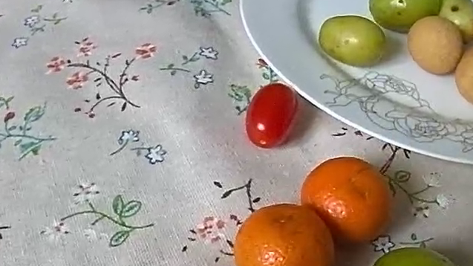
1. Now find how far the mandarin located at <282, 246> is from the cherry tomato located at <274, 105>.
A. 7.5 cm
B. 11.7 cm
A.
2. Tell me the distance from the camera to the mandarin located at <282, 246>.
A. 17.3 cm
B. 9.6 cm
A.
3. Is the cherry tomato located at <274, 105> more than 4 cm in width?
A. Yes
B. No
B.
